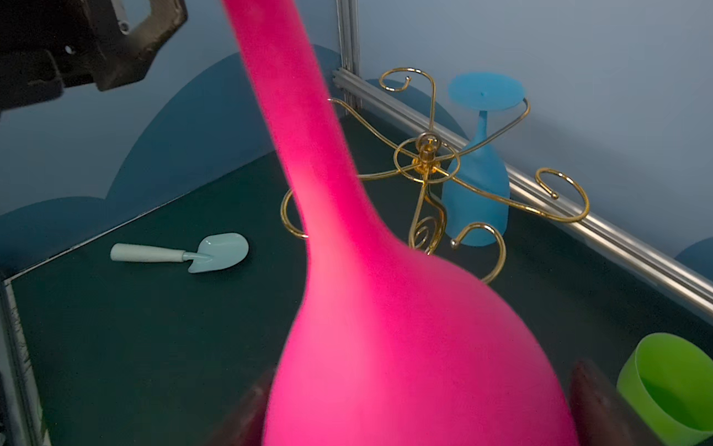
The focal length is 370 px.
**Question:** Which is more close to camera, point 401,248 or point 219,83?
**Answer:** Point 401,248

**Question:** Compare the depth of point 87,198 and point 652,202. Which is farther?
**Answer:** Point 87,198

**Question:** I want to know how far point 41,212 is from the camera. Answer in millimeters. A rough figure will do.
**Answer:** About 740 mm

**Question:** Quick check: how far is point 401,248 from point 87,198 (millimeters)? A rough figure will do.
**Answer:** About 846 mm

